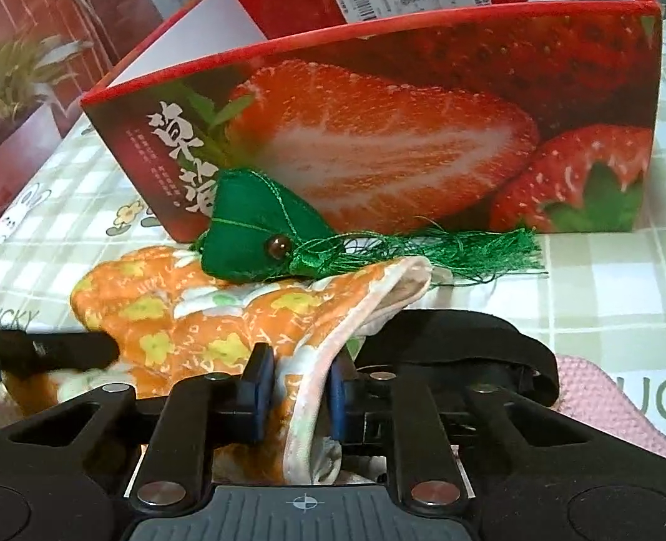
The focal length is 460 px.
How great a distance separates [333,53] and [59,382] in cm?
18.5

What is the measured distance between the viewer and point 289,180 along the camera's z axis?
250mm

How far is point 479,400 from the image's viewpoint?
8.6cm

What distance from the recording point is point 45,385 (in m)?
0.170

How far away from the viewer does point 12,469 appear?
53 millimetres

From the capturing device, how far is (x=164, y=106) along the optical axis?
0.226 metres

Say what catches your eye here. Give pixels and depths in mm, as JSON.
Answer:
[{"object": "table", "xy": [665, 298], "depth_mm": 188}, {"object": "orange floral oven mitt", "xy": [222, 329], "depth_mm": 161}, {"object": "strawberry box", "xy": [384, 136], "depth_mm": 212}]

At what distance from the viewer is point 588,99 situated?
168 mm

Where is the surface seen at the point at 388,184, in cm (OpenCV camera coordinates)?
(2.9, -4.4, 23.6)

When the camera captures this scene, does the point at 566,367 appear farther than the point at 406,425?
Yes

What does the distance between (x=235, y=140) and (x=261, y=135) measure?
0.016 m

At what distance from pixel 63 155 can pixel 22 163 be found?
0.346 ft

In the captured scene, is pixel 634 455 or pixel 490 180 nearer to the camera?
pixel 634 455

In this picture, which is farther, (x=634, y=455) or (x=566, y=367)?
(x=566, y=367)

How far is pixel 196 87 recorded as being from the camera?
0.212 m

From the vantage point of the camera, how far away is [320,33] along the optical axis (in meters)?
0.177

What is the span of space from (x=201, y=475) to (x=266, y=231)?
0.173 m

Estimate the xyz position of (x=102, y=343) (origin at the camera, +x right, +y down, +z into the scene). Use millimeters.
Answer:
(-98, 32, 180)
